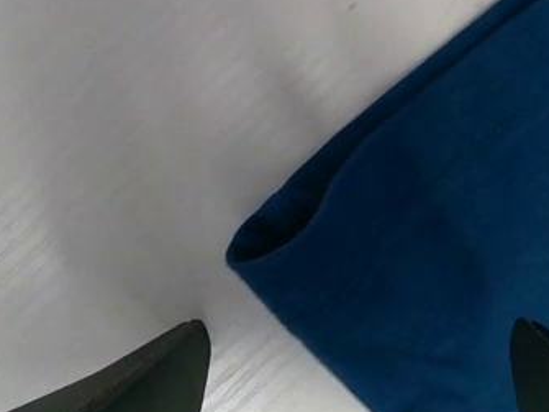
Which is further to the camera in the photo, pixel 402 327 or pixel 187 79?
pixel 402 327

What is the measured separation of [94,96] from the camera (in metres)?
0.136

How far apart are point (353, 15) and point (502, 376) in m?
0.101

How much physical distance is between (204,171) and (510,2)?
0.254ft

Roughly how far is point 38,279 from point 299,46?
74 mm

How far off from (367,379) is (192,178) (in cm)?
6.7

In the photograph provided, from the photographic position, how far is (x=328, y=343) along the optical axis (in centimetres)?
15.5

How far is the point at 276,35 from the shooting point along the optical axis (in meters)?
0.137

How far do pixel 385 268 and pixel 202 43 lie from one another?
65mm

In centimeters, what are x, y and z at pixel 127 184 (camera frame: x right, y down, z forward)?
(-3.0, -0.4, 14.1)

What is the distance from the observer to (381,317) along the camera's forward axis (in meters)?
0.156

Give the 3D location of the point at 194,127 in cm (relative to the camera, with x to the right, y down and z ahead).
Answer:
(-1.6, -1.6, 14.0)

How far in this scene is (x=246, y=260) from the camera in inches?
5.80

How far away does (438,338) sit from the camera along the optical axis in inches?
6.32

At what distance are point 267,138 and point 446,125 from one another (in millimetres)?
41

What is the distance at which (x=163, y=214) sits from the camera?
14.4 centimetres

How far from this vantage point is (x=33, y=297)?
14.5 cm

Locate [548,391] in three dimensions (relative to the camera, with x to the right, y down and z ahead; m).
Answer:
(0.051, 0.035, 0.113)

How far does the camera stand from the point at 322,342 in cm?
15.4
